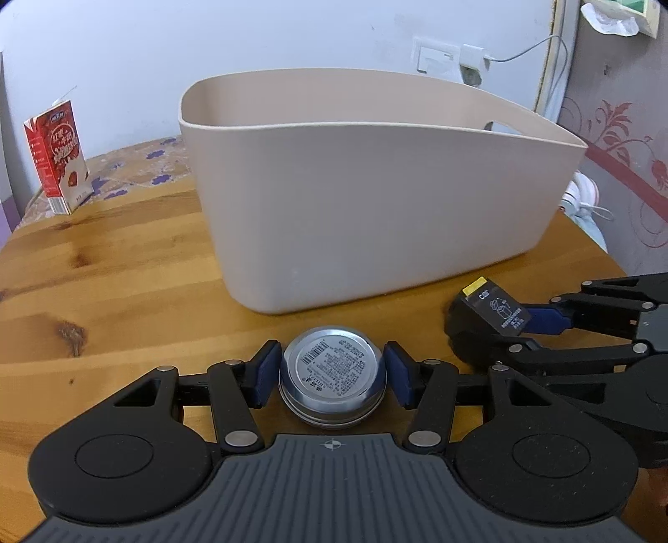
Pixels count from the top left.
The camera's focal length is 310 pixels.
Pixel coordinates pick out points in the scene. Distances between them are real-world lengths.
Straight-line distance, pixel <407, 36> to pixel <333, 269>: 21 inches.
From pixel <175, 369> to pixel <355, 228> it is 4 inches.
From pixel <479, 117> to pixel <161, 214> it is 14 inches.
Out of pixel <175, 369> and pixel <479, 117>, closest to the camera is pixel <175, 369>.
